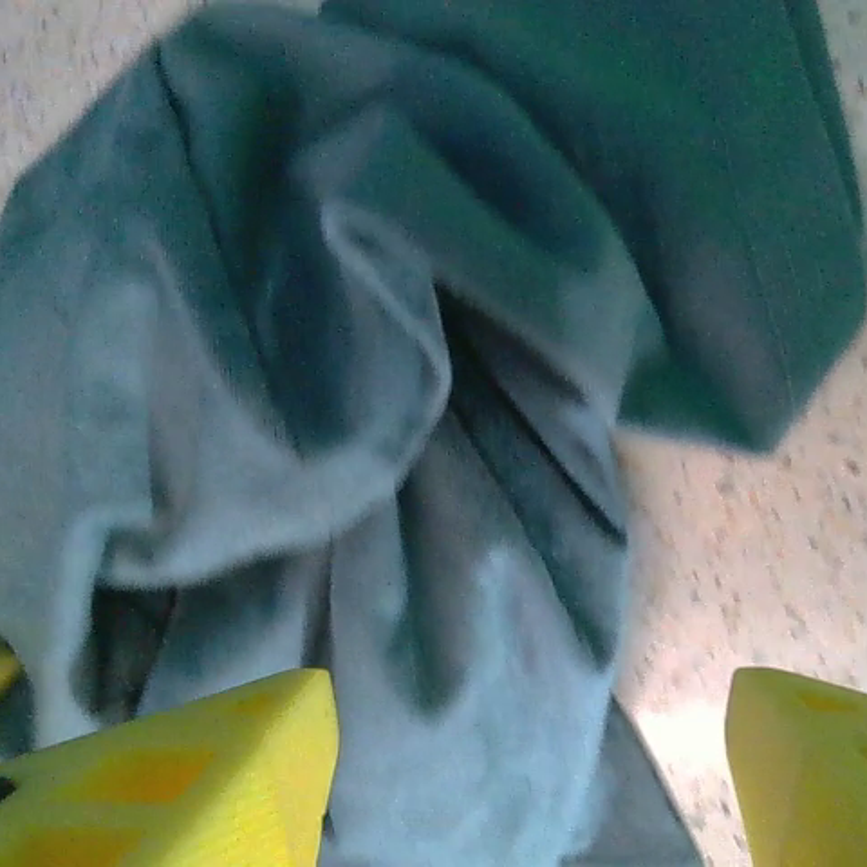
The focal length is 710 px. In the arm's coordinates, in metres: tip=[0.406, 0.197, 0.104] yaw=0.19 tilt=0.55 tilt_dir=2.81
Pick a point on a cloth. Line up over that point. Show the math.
Cloth: at (329, 307)
Where the gripper would land: (702, 521)
Error right in the image ≈ -0.047 m
Error up in the image ≈ 0.052 m
Image right, in the arm's axes = (cos(yaw), sin(yaw)) = (cos(0.19), sin(0.19)) = (0.982, 0.189)
Image up, in the arm's axes = (-sin(yaw), cos(yaw)) = (-0.189, 0.982)
Move = error right * image right + error up * image up = -0.047 * (0.982, 0.189) + 0.052 * (-0.189, 0.982) = (-0.056, 0.042) m
New position = tip + move = (0.406, 0.197) + (-0.056, 0.042) = (0.350, 0.239) m
Length of the move = sqrt((-0.056)^2 + 0.042^2) = 0.070 m
Lined up before the move (within 0.02 m)? 0.070 >= 0.02, so no
